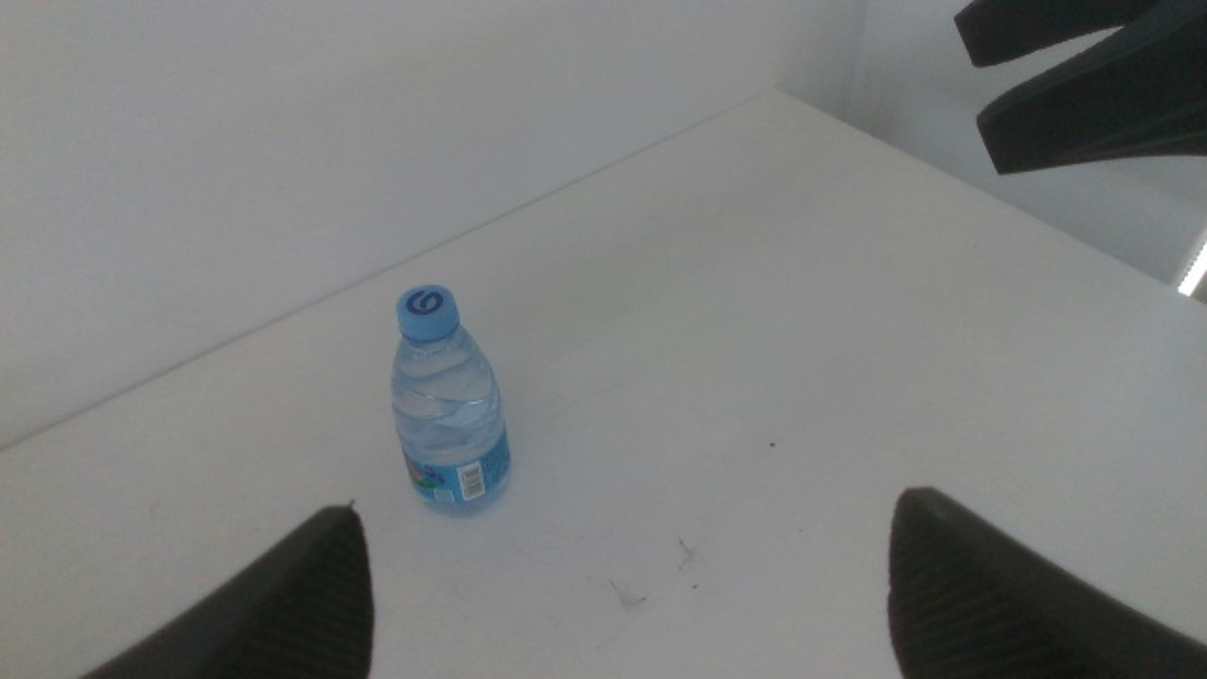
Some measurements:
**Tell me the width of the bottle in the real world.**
61 mm

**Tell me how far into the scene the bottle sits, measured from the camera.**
Its depth is about 479 mm.

